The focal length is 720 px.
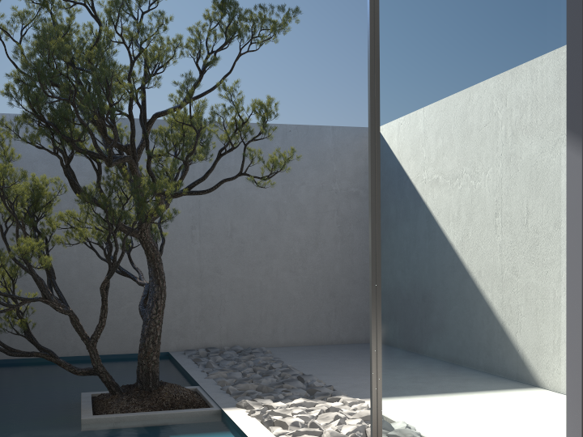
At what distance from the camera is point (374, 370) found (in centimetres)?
284

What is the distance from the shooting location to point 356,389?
19.4 ft

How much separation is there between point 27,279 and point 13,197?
9.94 ft

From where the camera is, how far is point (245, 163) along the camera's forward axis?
28.8 feet

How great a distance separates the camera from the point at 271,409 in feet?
16.9

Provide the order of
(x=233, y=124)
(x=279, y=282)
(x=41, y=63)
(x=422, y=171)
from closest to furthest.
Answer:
1. (x=422, y=171)
2. (x=41, y=63)
3. (x=233, y=124)
4. (x=279, y=282)

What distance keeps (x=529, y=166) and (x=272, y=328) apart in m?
6.01

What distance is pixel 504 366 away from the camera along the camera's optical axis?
9.90 feet

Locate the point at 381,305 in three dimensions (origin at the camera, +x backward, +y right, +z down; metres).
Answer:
(-2.87, 0.36, 0.35)

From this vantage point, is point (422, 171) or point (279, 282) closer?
point (422, 171)

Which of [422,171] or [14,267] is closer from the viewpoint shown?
[422,171]

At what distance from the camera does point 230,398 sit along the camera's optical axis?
18.3ft

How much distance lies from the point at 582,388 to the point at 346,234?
617 centimetres

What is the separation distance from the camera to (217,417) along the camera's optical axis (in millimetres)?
5130

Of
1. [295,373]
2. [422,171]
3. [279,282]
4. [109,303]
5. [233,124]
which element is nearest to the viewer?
[422,171]

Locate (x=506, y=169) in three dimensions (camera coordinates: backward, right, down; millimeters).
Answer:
(-3066, 904, -203)

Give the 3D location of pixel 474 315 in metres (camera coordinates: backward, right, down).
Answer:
(-2.99, 0.76, 0.40)

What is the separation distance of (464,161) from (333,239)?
606cm

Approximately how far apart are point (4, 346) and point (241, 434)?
203cm

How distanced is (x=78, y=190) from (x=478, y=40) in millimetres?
3106

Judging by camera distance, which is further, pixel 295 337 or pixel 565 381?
pixel 295 337

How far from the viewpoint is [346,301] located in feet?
29.7

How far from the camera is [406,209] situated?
2928 mm
